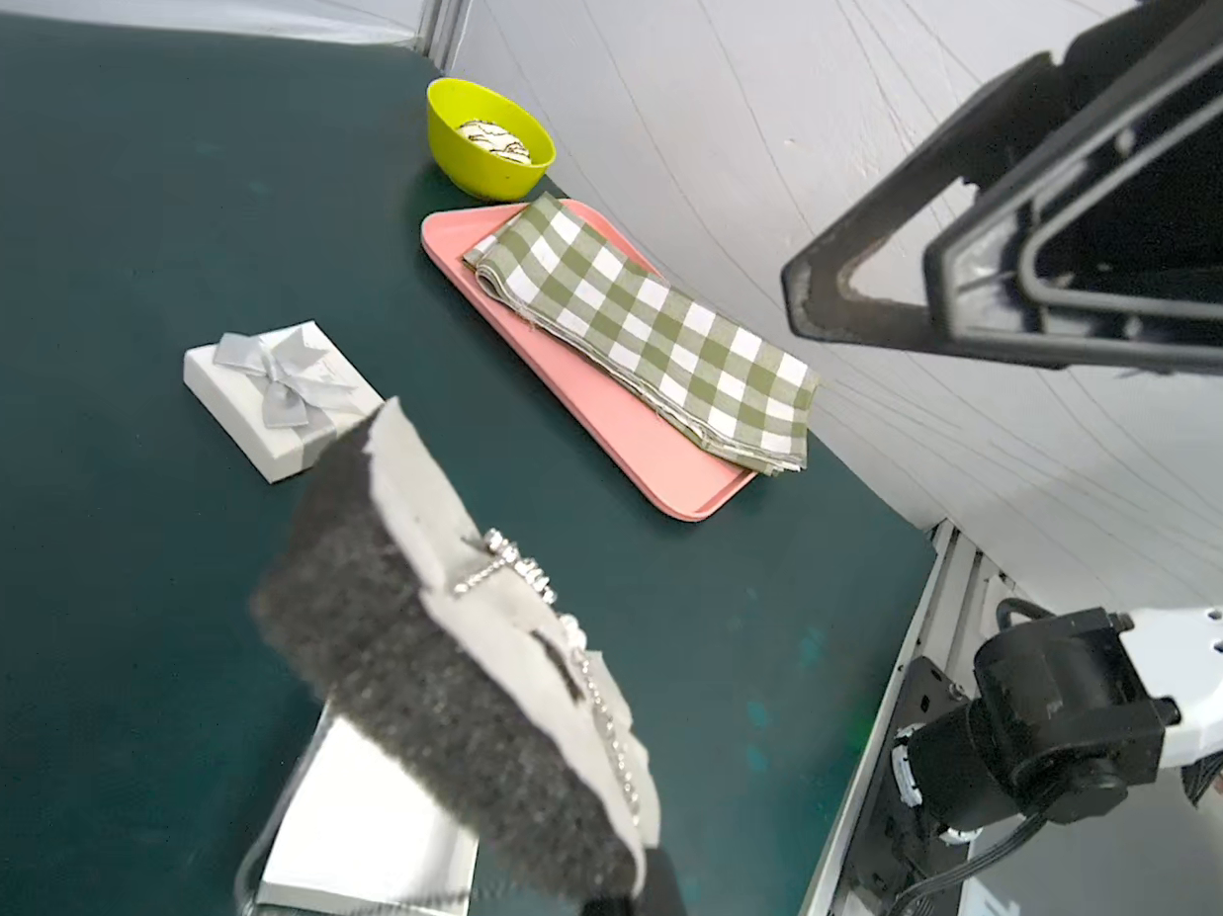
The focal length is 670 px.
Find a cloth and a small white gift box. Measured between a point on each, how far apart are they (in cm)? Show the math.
Cloth: pixel (727, 386), depth ≈ 58.0 cm
Small white gift box: pixel (278, 382), depth ≈ 34.2 cm
Difference across the image ≈ 27.0 cm
Depth difference = 58.0 − 34.2 = 23.8 cm
Distance = √(difference across the image² + depth difference²) = √(27.0² + 23.8²) = 36.0 cm
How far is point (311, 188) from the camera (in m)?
0.486
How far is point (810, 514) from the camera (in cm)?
55.6
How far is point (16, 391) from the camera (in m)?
0.302
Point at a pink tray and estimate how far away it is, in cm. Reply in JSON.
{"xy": [686, 481], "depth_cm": 49.5}
